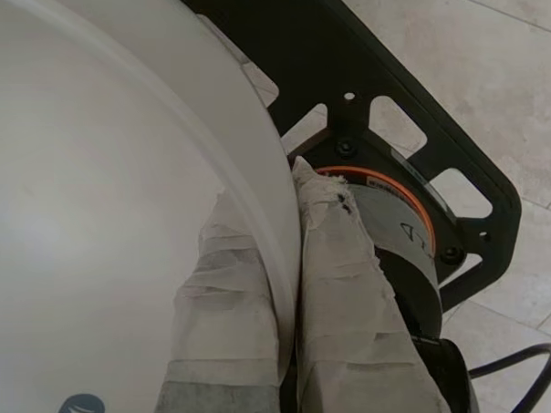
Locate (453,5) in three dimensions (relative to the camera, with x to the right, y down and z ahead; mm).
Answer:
(313, -356, 1068)

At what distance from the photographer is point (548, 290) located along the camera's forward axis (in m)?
1.37

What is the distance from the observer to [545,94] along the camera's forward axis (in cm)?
111.3

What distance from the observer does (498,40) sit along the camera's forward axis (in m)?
1.08

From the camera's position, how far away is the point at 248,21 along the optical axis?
0.897 feet

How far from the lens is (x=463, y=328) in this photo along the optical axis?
1.52 metres

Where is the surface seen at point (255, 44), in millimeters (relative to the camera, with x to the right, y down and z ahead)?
(-10, -77, 280)

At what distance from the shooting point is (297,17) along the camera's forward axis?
0.890ft

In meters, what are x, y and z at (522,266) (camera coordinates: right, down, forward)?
(0.552, 0.136, 1.353)

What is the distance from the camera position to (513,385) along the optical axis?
5.196 feet

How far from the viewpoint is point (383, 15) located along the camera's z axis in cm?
111.6

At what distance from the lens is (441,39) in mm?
1110
